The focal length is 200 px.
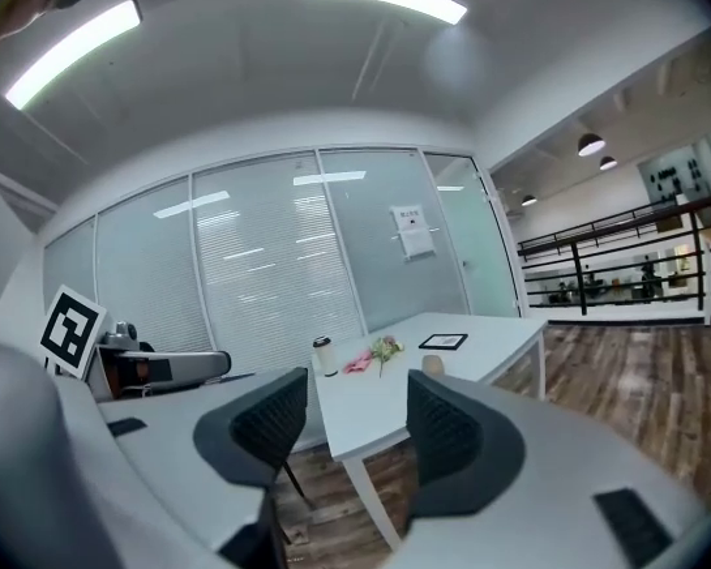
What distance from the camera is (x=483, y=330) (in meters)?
0.869

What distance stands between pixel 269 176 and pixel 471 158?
2447 mm

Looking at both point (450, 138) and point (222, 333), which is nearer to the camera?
point (222, 333)

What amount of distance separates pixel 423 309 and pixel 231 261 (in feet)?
5.176

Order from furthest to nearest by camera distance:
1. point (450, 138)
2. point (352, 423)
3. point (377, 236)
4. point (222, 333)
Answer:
point (450, 138)
point (377, 236)
point (222, 333)
point (352, 423)

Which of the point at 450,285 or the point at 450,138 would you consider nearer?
the point at 450,285

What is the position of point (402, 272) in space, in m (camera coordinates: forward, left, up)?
(1.626, -0.395, 0.103)

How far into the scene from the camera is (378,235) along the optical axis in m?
1.597

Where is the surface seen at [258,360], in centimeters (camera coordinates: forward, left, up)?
(127.4, 68.3, -54.9)

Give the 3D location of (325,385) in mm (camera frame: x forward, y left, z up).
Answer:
(817, 131, -449)

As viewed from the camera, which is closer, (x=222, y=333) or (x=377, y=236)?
(x=222, y=333)

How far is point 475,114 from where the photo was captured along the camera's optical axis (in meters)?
1.860

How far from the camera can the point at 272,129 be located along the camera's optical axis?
142.5 cm

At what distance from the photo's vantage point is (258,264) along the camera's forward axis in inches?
52.21

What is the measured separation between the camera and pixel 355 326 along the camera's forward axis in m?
1.476

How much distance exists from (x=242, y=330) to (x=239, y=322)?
0.058 meters

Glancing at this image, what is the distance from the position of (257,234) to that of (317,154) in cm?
86.9

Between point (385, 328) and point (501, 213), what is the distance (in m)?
2.064

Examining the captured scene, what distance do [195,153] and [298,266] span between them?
1444 mm

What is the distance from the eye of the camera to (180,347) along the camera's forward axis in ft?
3.680

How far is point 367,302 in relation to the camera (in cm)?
152.7

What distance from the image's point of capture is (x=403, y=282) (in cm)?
162.3

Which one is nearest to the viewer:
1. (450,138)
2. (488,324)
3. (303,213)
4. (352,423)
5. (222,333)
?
(352,423)
